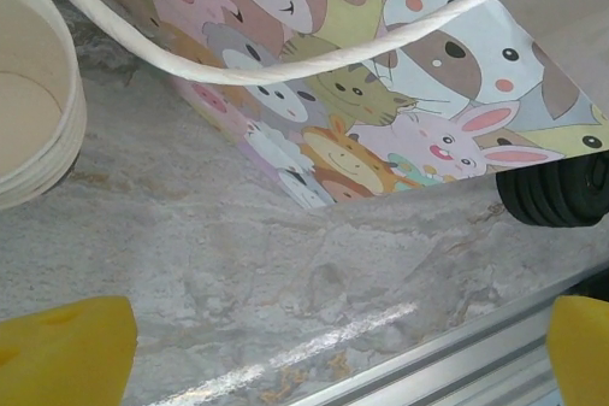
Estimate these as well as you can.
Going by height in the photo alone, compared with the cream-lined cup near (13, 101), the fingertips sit lower.
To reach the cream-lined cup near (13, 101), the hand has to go left.
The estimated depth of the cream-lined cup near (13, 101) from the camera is 245 mm.
